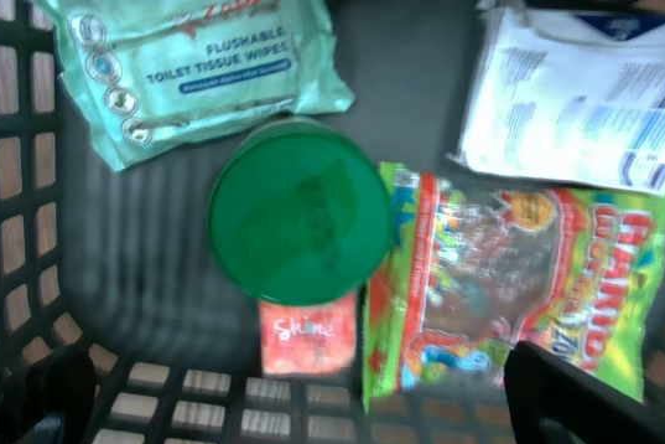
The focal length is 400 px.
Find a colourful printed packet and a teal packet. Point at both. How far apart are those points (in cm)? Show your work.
Colourful printed packet: pixel (517, 266), depth ≈ 21.6 cm
Teal packet: pixel (186, 68), depth ≈ 17.7 cm
Gap across the image ≈ 19.0 cm
Depth gap = 21.6 − 17.7 = 3.9 cm
Distance = √(gap across the image² + depth gap²) = √(19.0² + 3.9²) = 19.4 cm
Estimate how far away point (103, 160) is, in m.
0.217
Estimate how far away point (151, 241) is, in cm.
23.2
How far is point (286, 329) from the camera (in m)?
0.227
